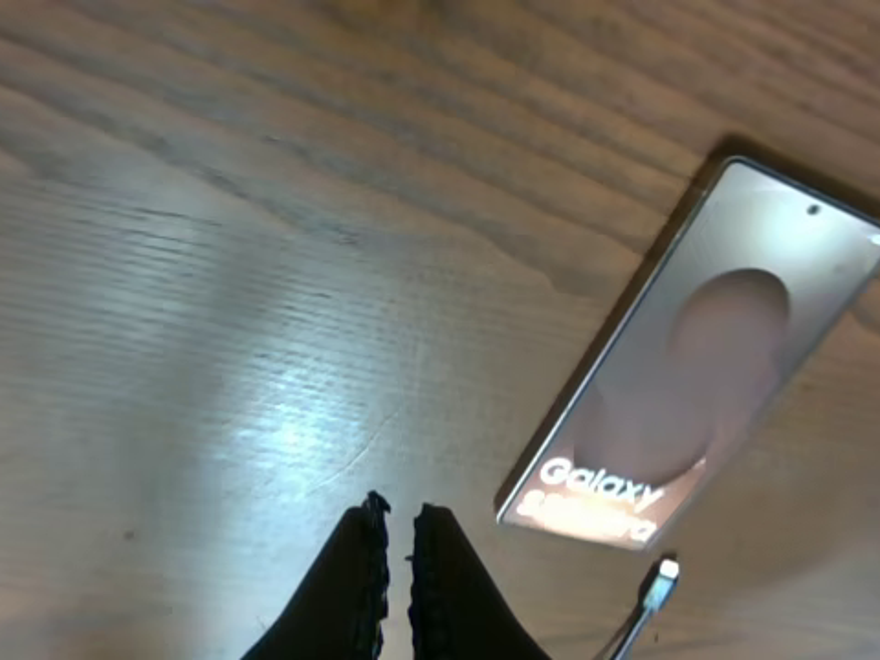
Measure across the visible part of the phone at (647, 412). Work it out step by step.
True size ≈ 16.2 cm
Edge pixels: (556, 532), (817, 192)
Size in the image = sqrt((817 - 556)^2 + (532 - 192)^2) = 429 px
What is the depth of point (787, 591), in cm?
32.5
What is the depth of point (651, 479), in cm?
25.3
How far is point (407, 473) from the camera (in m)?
0.242
